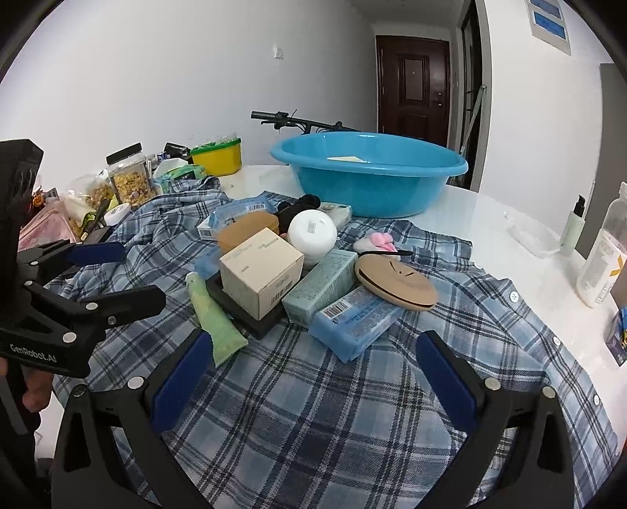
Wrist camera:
### Please tell me the depth of the white table at (489, 219) as seen from the camera. Roughly is fine.
Around 35 cm.

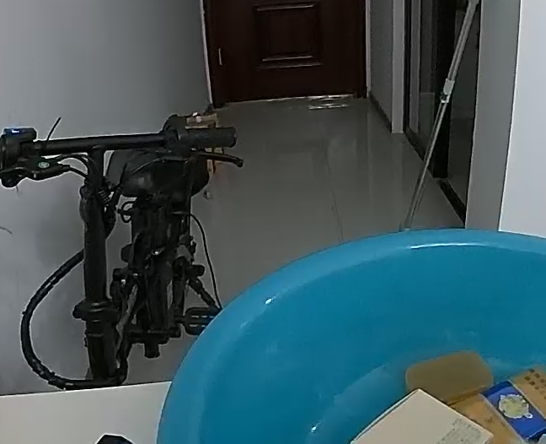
### Please tell me the depth of the spot at pixel (532, 145) as seen from the camera. Roughly is fine.
Around 135 cm.

